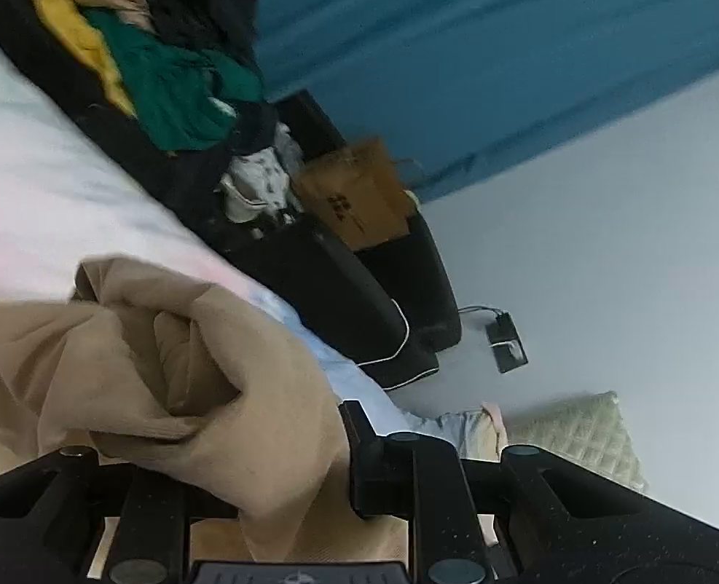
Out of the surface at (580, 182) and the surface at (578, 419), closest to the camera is the surface at (578, 419).
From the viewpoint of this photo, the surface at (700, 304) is 136 cm away.
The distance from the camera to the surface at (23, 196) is 40 cm.
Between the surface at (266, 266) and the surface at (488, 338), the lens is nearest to the surface at (266, 266).
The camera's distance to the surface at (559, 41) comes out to 155 cm.
